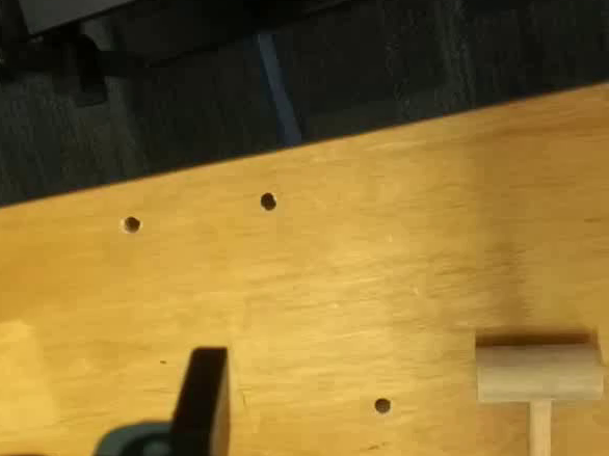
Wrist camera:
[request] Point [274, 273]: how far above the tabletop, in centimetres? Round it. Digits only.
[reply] 0
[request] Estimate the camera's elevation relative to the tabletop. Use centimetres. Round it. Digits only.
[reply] 40
